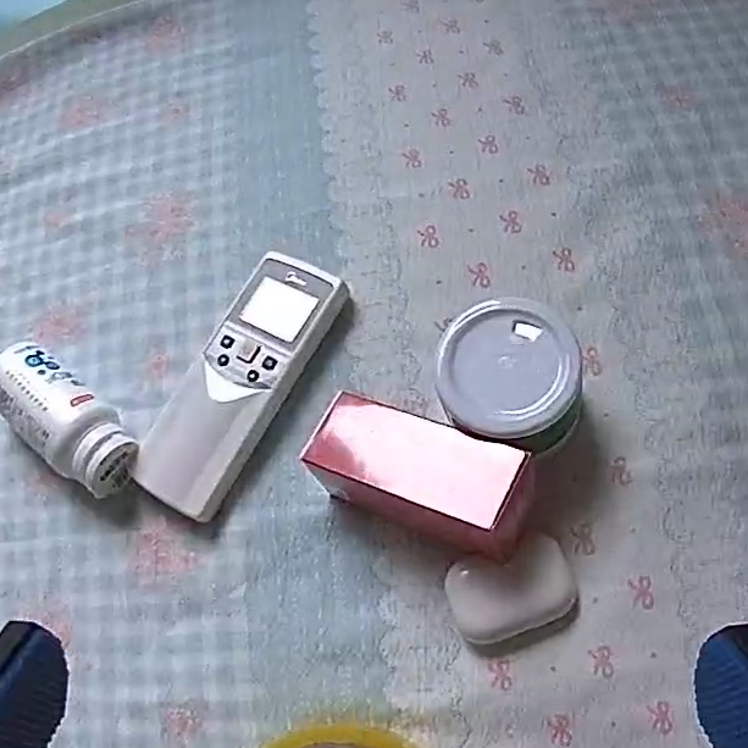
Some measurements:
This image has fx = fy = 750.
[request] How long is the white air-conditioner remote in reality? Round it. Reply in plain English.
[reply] The span of the white air-conditioner remote along its longest direction is 6 inches.
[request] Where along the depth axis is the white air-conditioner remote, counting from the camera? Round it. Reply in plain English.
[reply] The scene depth at the white air-conditioner remote is 16 inches.
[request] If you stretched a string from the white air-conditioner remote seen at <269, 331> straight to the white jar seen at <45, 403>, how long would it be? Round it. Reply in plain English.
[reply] The actual distance between the white air-conditioner remote seen at <269, 331> and the white jar seen at <45, 403> is close to 5 inches.
